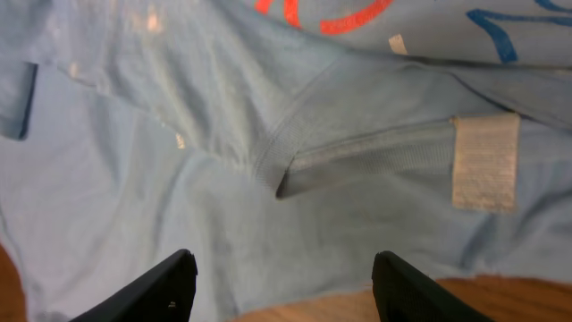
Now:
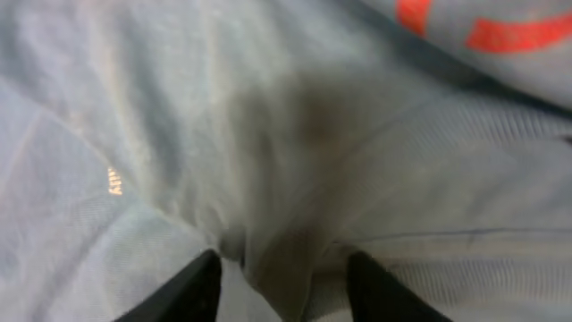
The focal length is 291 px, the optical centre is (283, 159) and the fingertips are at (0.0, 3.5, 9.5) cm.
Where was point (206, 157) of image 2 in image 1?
[221, 119]
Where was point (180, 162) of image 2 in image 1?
[210, 124]
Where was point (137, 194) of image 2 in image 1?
[192, 146]
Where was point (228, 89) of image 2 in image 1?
[224, 79]
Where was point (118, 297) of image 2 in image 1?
[195, 205]
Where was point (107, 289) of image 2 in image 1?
[189, 201]
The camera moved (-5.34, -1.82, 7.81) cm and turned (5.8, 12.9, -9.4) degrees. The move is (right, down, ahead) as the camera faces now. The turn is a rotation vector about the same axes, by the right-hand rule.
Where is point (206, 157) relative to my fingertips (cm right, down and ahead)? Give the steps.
Same point in image 1: (221, 119)
Lens distortion: small
Corrected for the turn = (221, 119) rotated by (-5.8, -12.9, 9.4) degrees = (155, 131)
Parallax in x = 155 - 206 = -51 px
Pixels from centre = 155 - 283 = -128 px
Depth = (focal length × move right - pixels from centre × move ahead) / parallax = (291 × (-5.34) - (-128) × 7.81) / (-51) = (-1553.94 - (-999.68)) / (-51) = -554.26 / (-51) = 10.9 cm
Right of the camera = (x - centre x) × depth / focal length = (206 - 283) × 10.9 / 291 = -2.9 cm
Down from the camera = (y - centre y) × depth / focal length = (157 - 159) × 10.9 / 291 = -0.1 cm
From the fingertips = (right, down, depth) - fingertips = (-2.9, -0.1, 10.9) - (0.0, 3.5, 9.5) = (-2.9, -3.6, 1.4) cm
Between the fingers? no
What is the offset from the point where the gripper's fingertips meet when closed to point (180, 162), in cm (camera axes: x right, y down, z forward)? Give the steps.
Same point in image 1: (210, 124)
Lens distortion: small
Corrected for the turn = (210, 124) rotated by (-5.8, -12.9, 9.4) degrees = (141, 134)
Parallax in x = 141 - 180 = -39 px
Pixels from centre = 141 - 283 = -142 px
Depth = (focal length × move right - pixels from centre × move ahead) / parallax = (291 × (-5.34) - (-142) × 7.81) / (-39) = (-1553.94 - (-1109.02)) / (-39) = -444.92 / (-39) = 11.4 cm
Right of the camera = (x - centre x) × depth / focal length = (180 - 283) × 11.4 / 291 = -4.0 cm
Down from the camera = (y - centre y) × depth / focal length = (162 - 159) × 11.4 / 291 = 0.1 cm
From the fingertips = (right, down, depth) - fingertips = (-4.0, 0.1, 11.4) - (0.0, 3.5, 9.5) = (-4.0, -3.4, 1.9) cm
Between the fingers? no
